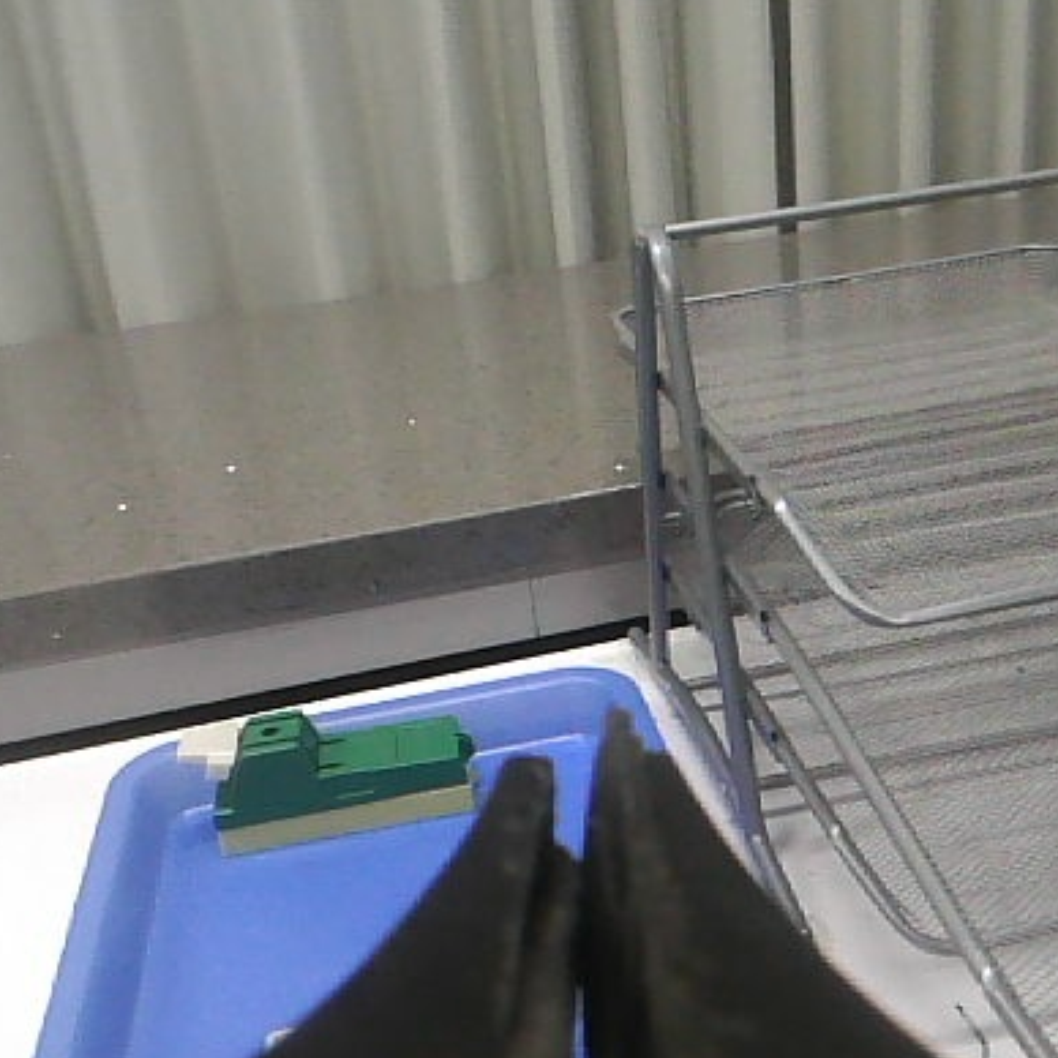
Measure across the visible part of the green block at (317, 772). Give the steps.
Physical size ≈ 11.6 cm
Edges: (218, 791), (469, 743)
Apparent size = √((469 − 218)² + (791 − 743)²) = 256 px
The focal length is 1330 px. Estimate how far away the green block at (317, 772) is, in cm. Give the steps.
Depth = focal length × physical size ÷ apparent size = 1330 × 11.6 ÷ 256 = 60.3 cm
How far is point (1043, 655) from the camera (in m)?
0.691
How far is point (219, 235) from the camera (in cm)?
121.8
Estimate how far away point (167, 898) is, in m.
0.597
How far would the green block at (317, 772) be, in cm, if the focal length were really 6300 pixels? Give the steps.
Depth = focal length × physical size ÷ apparent size = 6300 × 11.6 ÷ 256 = 285.5 cm
